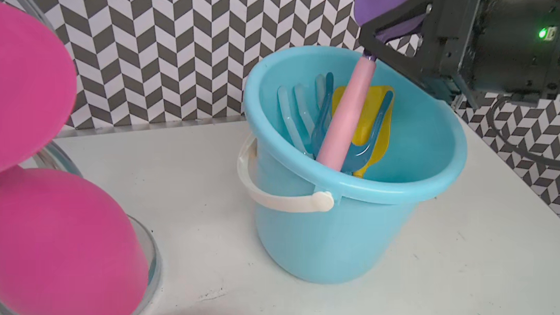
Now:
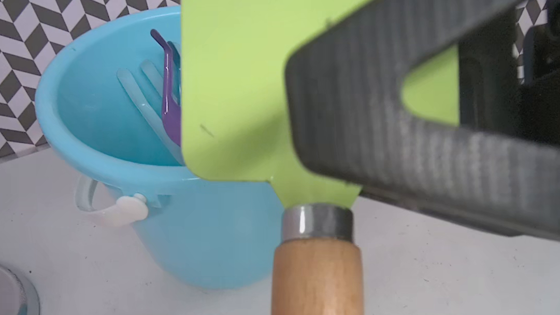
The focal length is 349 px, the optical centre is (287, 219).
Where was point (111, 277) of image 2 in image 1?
[220, 252]
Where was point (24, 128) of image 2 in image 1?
[144, 107]
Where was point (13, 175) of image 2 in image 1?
[135, 146]
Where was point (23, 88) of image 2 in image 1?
[156, 74]
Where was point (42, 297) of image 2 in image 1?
[163, 254]
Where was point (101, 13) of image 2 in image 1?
[236, 28]
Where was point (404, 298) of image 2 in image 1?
out of view
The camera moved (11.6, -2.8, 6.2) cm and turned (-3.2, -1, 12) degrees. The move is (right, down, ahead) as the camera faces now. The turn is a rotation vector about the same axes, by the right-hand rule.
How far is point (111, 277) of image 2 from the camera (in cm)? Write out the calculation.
Match in image 1: (220, 252)
Lens distortion: small
Without the rotation = (220, 252) rotated by (3.2, 1, -12) degrees = (233, 245)
Shift in x = 233 - 111 = 122 px
Pixels from centre = 233 - 287 = -54 px
Depth = (focal length * move right - pixels from centre * move ahead) / shift = (349 * 11.6 - (-54) * 6.2) / 122 = (4048.4 - (-334.8)) / 122 = 4383.2 / 122 = 35.9 cm
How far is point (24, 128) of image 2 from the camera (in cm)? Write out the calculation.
Match in image 1: (144, 107)
Lens distortion: small, but non-square pixels can throw off triangulation
Depth: about 48.2 cm
